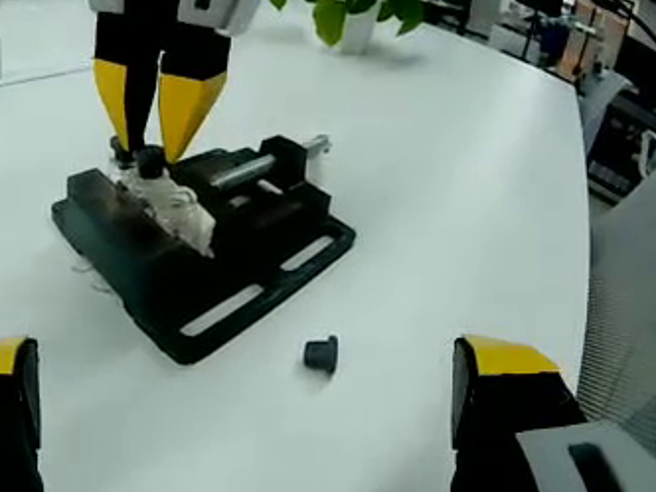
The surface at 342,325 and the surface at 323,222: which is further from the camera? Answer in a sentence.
Measured from the camera, the farther of the surface at 342,325 and the surface at 323,222 is the surface at 323,222.
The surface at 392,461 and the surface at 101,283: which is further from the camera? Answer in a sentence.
Measured from the camera, the farther of the surface at 392,461 and the surface at 101,283 is the surface at 101,283.
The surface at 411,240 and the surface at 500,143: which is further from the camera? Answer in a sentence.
Measured from the camera, the farther of the surface at 411,240 and the surface at 500,143 is the surface at 500,143.
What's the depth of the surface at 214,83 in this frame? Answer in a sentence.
The surface at 214,83 is at a depth of 15.7 cm.
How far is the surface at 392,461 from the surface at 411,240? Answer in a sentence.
The surface at 411,240 lies at a distance from the surface at 392,461 of about 17.2 cm.
